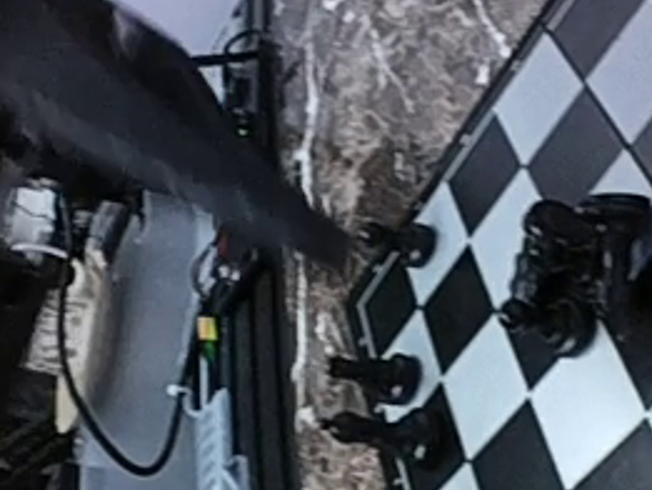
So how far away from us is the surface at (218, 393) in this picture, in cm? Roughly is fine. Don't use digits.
forty-nine centimetres

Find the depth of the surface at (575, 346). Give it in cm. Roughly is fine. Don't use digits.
twenty-one centimetres

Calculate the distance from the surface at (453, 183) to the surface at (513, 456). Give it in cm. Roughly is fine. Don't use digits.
ten centimetres

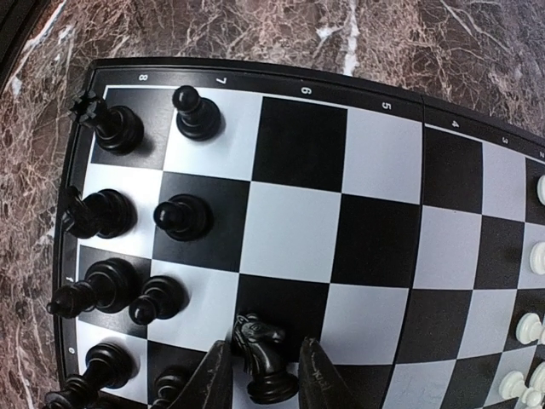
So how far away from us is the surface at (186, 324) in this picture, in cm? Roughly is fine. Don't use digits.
ten centimetres

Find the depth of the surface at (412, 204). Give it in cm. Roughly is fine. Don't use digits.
ten centimetres

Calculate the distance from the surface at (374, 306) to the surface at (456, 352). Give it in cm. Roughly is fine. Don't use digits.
five centimetres

